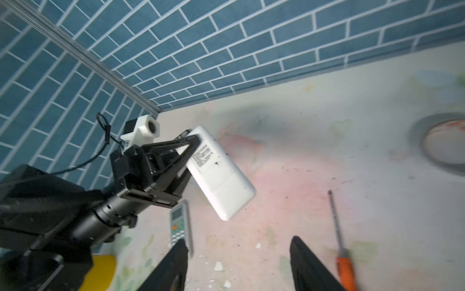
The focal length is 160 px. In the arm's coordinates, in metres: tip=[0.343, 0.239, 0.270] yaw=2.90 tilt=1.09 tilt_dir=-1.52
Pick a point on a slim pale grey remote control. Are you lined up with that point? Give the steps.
Slim pale grey remote control: pixel (180, 221)
Spot straight below the gripper: (305, 255)
Gap right in the image: about -0.293 m
Gap up in the image: about 0.074 m
Image right, in the arm's axes = (cos(yaw), sin(yaw)) = (cos(2.90), sin(2.90)) = (-0.971, 0.239)
Image up, in the arm's axes = (-sin(yaw), cos(yaw)) = (-0.239, -0.971)
Move = gap right * image right + gap up * image up = -0.293 * (-0.971, 0.239) + 0.074 * (-0.239, -0.971) = (0.267, -0.142) m
Goal = tip + move = (0.343, 0.239) + (0.267, -0.142) = (0.610, 0.097) m
Length of the move = sqrt(0.267^2 + (-0.142)^2) = 0.302 m
Lined up (within 0.02 m)? 0.302 >= 0.02, so no
